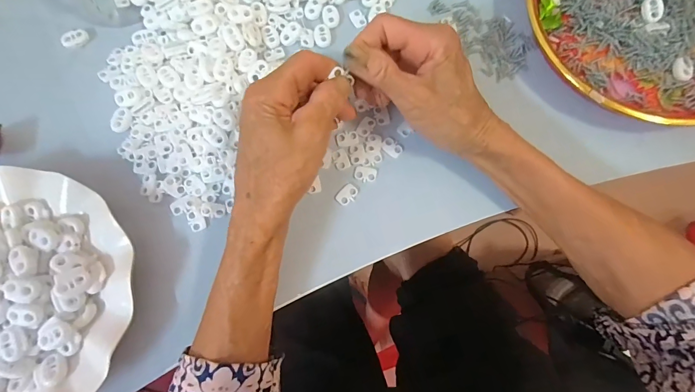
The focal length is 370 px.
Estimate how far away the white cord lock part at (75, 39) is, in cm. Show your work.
Edge pixels: (60, 41), (89, 35)
Real size ≈ 2.6 cm
Size in pixels = √((89 - 60)² + (41 - 35)²) = 30 px
Depth = focal length × real size / size in pixels = 370 × 2.6 / 30 = 32.1 cm
